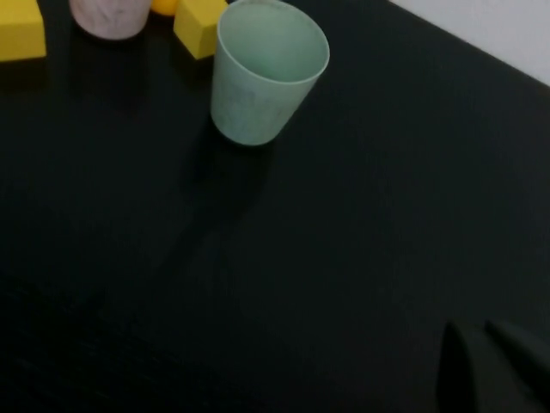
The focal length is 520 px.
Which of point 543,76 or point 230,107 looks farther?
point 543,76

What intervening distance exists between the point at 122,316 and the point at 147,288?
0.024m

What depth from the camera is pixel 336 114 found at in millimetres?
475

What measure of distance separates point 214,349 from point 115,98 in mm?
211

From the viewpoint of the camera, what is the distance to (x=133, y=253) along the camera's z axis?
0.347m

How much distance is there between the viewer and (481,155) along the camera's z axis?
505mm

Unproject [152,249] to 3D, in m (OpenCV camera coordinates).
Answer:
(-0.078, 0.026, 0.353)

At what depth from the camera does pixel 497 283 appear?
43.1 cm

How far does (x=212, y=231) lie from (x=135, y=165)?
2.97 inches

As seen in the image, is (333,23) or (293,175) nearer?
(293,175)

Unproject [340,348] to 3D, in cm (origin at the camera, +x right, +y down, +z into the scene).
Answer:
(5.0, 9.4, 35.9)

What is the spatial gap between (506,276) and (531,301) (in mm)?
27

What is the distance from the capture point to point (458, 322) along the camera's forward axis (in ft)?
1.311

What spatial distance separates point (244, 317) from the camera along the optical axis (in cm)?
34.9

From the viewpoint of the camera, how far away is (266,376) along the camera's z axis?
333 mm

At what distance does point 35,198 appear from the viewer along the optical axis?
0.347 metres

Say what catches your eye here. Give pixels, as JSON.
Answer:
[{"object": "green cup", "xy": [267, 72]}]
